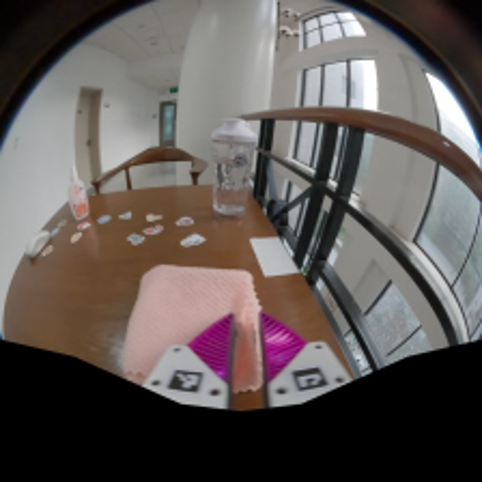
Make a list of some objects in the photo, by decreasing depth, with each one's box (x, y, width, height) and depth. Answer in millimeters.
wooden chair: [93, 146, 114, 48], 1001 mm
small sticker: [142, 224, 22, 11], 357 mm
small sticker: [181, 235, 26, 12], 336 mm
small sticker: [127, 232, 17, 13], 319 mm
white paper: [250, 237, 49, 41], 311 mm
clear plastic bottle: [211, 118, 45, 99], 307 mm

